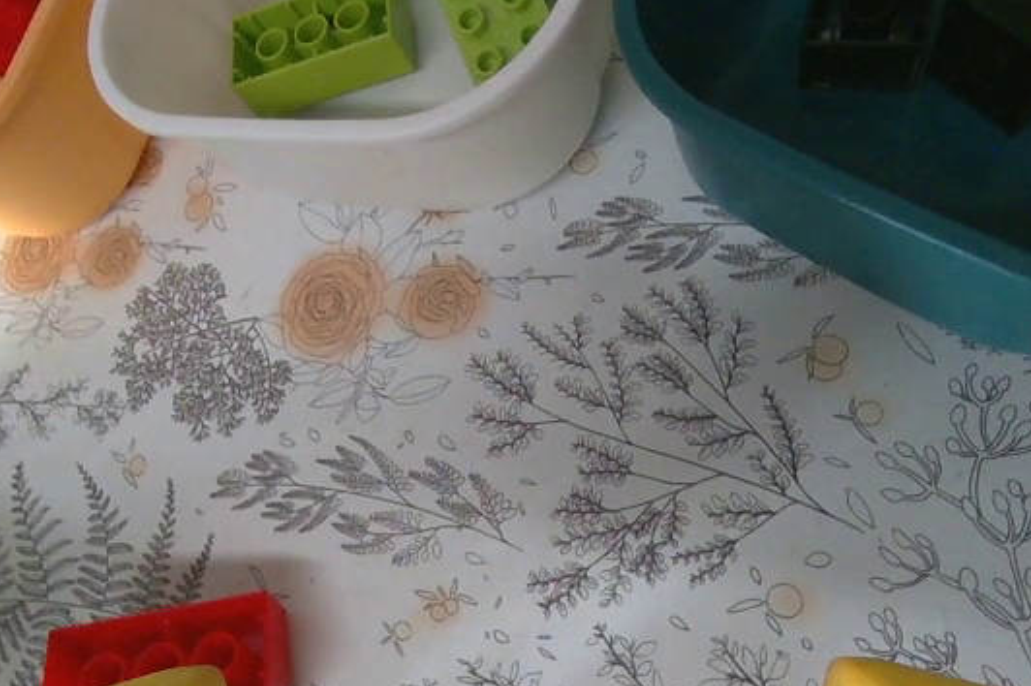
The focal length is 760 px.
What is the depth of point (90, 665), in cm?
21.2
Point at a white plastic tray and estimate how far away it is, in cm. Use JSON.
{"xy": [419, 142], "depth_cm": 19.5}
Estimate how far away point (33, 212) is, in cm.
28.0
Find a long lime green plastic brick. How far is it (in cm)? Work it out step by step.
Position in the image: (342, 37)
Opposite edges: (233, 74), (409, 13)
Span in pixels = √((409 − 233)² + (74 − 13)²) = 186 px
Physical span ≈ 6.7 cm
Depth = focal length × physical span / span in pixels = 760 × 6.7 / 186 = 27.4 cm
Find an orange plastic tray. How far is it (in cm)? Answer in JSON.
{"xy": [43, 157], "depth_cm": 26.3}
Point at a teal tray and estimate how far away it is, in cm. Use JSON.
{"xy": [818, 167], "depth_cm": 15.4}
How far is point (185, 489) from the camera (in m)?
0.261
